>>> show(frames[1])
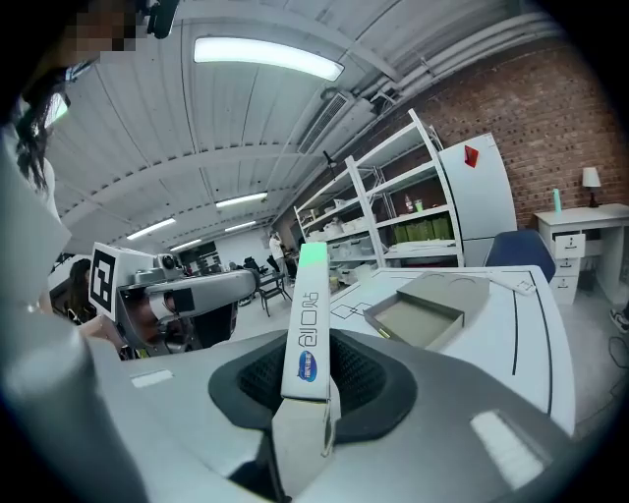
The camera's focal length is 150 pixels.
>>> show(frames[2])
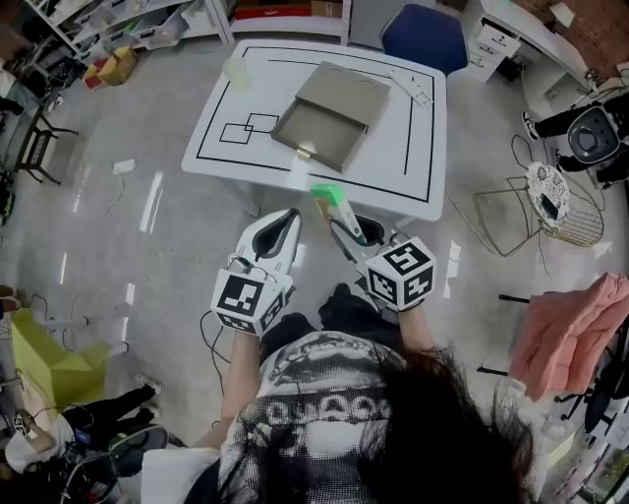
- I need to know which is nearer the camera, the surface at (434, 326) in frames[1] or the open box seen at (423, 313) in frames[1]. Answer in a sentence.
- Depth-wise, of the surface at (434, 326) in frames[1] and the open box seen at (423, 313) in frames[1], the nearer is the surface at (434, 326) in frames[1].
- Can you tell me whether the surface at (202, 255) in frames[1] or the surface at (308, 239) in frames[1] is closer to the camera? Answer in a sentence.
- Between the surface at (308, 239) in frames[1] and the surface at (202, 255) in frames[1], the nearer to the camera turns out to be the surface at (308, 239) in frames[1].
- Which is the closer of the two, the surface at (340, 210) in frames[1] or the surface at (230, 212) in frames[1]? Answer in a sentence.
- Of the surface at (340, 210) in frames[1] and the surface at (230, 212) in frames[1], the lower depth value goes to the surface at (340, 210) in frames[1].
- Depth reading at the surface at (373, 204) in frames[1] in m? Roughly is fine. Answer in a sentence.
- The surface at (373, 204) in frames[1] is at a depth of 2.4m.
